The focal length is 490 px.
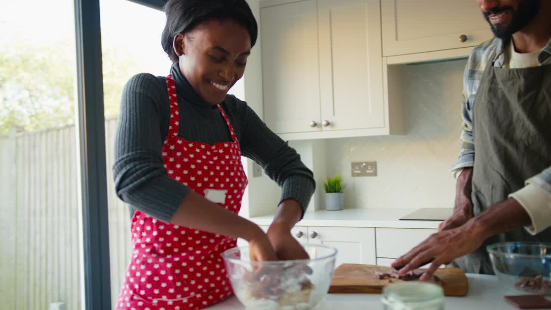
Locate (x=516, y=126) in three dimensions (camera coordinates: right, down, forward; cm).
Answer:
(61, -7, 125)

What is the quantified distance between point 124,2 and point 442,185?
1965mm

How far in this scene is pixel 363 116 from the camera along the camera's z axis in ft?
8.79

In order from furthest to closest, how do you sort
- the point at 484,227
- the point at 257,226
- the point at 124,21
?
the point at 124,21 > the point at 484,227 > the point at 257,226

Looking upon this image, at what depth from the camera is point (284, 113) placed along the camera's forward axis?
2873mm

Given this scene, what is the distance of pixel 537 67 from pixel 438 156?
165cm

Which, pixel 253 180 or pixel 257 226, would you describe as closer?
pixel 257 226

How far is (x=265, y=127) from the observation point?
127 cm

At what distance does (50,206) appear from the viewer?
195cm

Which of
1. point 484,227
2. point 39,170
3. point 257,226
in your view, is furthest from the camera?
point 39,170

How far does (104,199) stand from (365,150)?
1.59 meters

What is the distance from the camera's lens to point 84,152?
2.05 m

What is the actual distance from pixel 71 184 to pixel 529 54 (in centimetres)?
172

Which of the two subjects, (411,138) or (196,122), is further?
(411,138)

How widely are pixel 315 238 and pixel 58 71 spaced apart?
1.45 meters

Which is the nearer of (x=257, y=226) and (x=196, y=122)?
(x=257, y=226)

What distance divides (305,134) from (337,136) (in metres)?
0.18

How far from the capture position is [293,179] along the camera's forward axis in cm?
117

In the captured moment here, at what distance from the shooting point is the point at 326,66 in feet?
9.06

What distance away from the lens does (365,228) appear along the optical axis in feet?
8.03

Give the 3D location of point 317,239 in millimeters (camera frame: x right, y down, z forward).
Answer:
(216, 438, 2568)

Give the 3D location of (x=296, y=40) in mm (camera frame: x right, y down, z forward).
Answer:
(123, -658, 2844)

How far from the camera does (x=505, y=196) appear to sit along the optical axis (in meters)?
1.24
